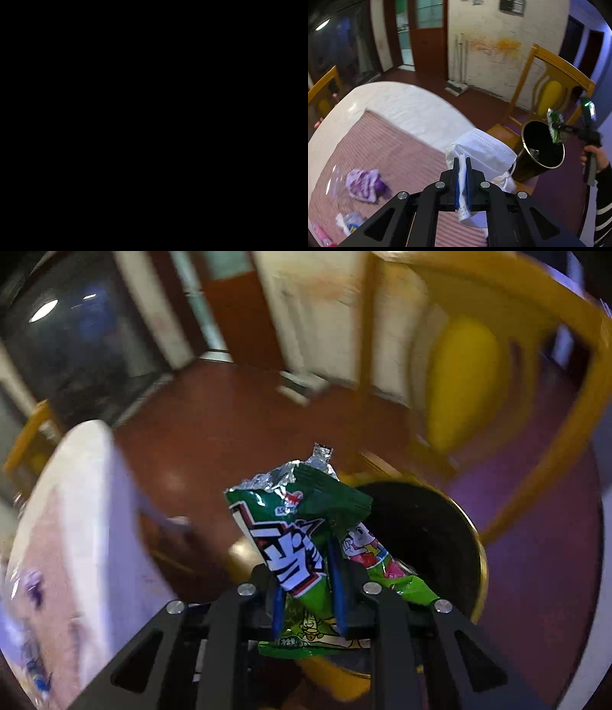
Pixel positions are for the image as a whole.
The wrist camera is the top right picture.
Say the depth of the point at 478,88. (Unit: millimetres) Format: JSON
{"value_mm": 1700}
Can you measure the striped cloth at 387,146 to the bin at 526,162, in millimetres? Format: JSON
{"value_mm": 471}
Work out whether the purple packet at 363,183 or the striped cloth at 387,146 is the more distant one. Format: JSON
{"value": "striped cloth"}
How far away does the bin at 526,162 sit from the point where this was shot, in millimetres? Format: JSON
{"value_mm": 399}
Camera distance of the white face mask at 481,148, in millimetres? Format: JSON
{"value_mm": 145}
Pick the nearer of the point at 424,139 and the point at 370,64. Format: JSON
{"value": "point at 424,139"}
